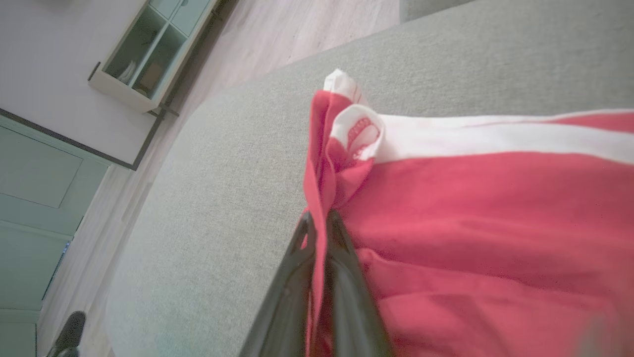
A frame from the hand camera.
The actual distance between point (x=160, y=125) and point (x=266, y=112) is close to 2105 millimeters.
The actual distance between point (x=233, y=104) and point (x=275, y=171) is close to 201 millimeters.
The actual distance between point (x=489, y=47) and point (x=238, y=169) is close to 242 millimeters.
The camera is separated from point (x=498, y=89) by 136 millimeters.
